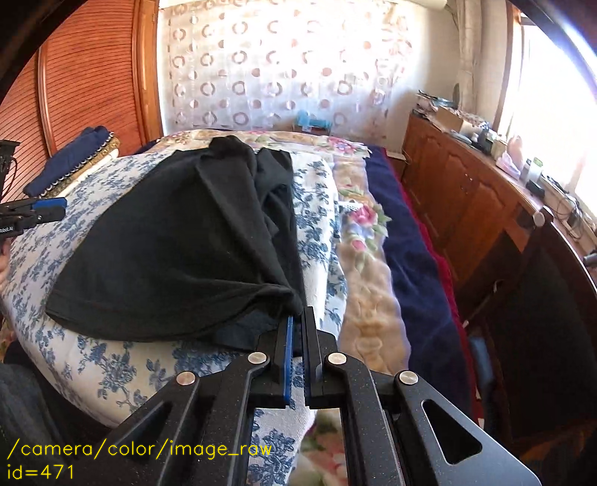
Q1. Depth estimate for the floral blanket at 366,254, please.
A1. 586 millimeters.

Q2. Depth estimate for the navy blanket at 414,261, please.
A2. 588 millimeters.

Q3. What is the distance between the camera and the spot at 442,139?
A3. 1137 millimeters.

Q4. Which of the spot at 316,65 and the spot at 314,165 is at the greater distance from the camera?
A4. The spot at 316,65.

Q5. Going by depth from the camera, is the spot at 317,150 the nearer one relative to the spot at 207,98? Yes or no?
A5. Yes.

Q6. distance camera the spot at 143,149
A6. 1073 millimeters.

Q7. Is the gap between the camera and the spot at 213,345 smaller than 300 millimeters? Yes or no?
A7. Yes.

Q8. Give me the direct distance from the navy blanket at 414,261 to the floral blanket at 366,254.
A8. 148 millimeters.

